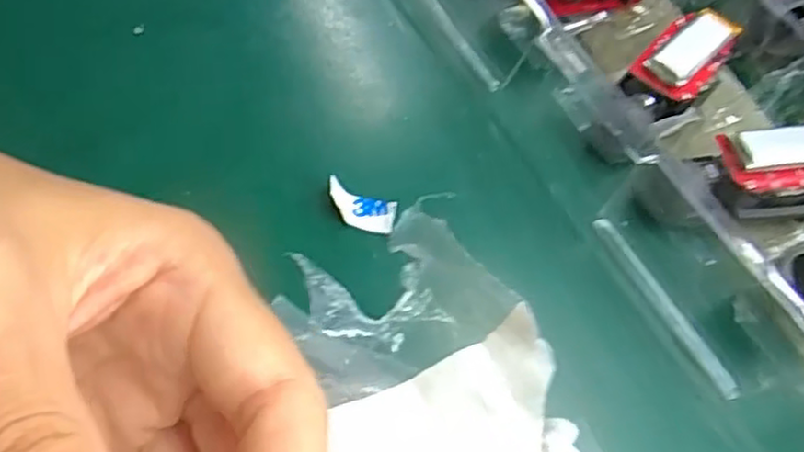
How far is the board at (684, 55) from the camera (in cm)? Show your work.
Edges: (717, 13), (658, 93)
Actual size ~ 3.2 cm
Apparent size = sqrt((717 - 658)**2 + (93 - 13)**2) = 99 px
Focal length ~ 710 px
Distance from the camera = focal length * actual size / apparent size = 710 * 3.2 / 99 = 22.9 cm
